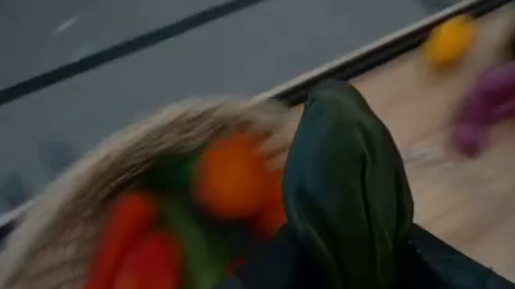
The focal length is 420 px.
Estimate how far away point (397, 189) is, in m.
0.093
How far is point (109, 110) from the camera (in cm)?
147.6
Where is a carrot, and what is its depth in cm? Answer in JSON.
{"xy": [147, 281], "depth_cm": 38.0}
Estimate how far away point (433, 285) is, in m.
0.077
